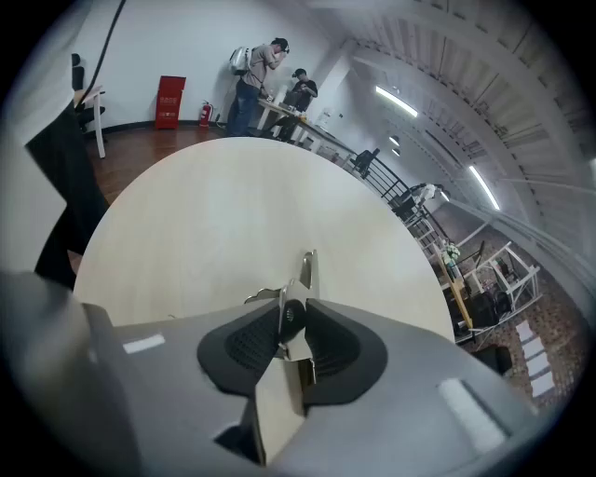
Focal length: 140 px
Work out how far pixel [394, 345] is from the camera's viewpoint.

~0.047 m

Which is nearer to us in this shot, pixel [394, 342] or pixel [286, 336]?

pixel [394, 342]

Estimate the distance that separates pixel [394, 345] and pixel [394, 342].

~0.002 m

